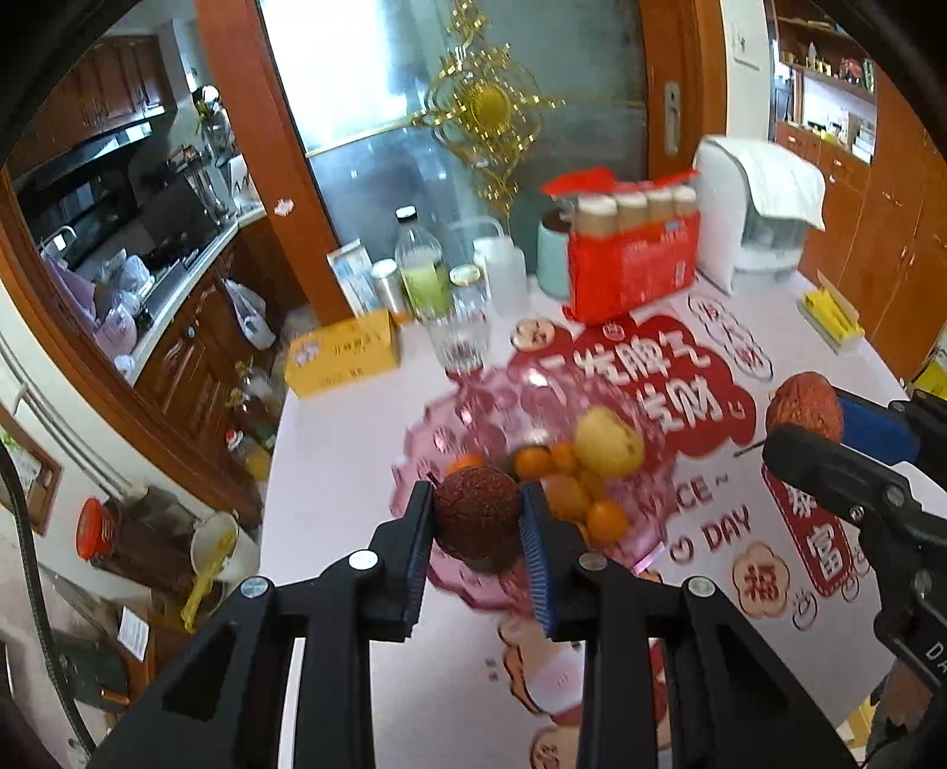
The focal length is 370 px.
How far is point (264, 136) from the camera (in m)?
0.38
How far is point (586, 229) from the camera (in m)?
0.43
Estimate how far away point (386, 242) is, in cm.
59.4
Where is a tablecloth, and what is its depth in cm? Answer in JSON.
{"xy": [332, 474], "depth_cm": 44.9}
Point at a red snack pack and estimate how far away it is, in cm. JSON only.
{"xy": [631, 261], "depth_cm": 47.4}
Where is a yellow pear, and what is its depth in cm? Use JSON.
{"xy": [608, 443], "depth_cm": 31.2}
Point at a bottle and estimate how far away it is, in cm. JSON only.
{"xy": [424, 272], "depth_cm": 52.3}
